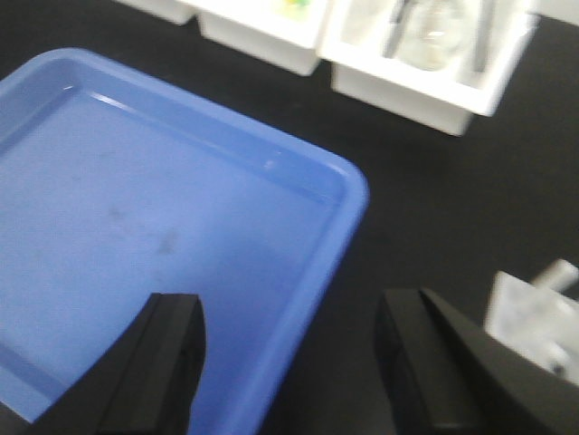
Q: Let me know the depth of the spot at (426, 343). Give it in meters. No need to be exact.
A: roughly 0.09 meters
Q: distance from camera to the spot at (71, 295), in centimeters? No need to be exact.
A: roughly 32 centimeters
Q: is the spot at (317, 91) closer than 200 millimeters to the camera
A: nope
